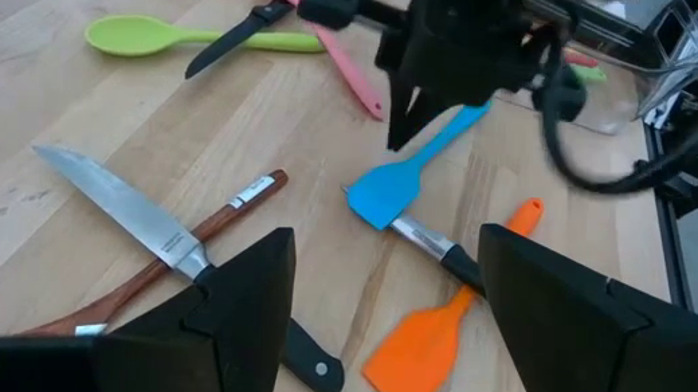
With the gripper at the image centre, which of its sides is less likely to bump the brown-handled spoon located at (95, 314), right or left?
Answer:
right
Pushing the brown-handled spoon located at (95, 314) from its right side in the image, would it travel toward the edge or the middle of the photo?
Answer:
the edge
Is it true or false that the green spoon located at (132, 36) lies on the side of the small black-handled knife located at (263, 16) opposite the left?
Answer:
false
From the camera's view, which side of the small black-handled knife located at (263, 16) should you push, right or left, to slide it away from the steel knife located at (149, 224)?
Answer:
left
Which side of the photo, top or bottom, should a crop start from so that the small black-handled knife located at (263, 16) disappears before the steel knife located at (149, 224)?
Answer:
top
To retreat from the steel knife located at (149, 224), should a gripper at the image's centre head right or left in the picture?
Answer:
right
